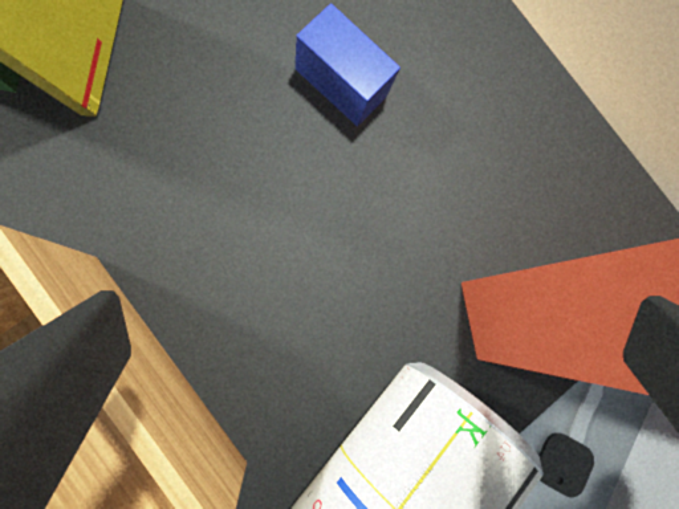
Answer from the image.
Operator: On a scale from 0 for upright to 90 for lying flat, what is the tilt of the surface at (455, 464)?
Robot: 76 degrees
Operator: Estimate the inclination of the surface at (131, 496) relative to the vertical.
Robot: 90 degrees
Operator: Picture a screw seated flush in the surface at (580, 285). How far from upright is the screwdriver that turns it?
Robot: 90 degrees
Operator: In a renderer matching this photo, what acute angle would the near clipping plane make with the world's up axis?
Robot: 80 degrees
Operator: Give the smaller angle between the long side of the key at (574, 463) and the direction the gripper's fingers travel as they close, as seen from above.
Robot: 62 degrees
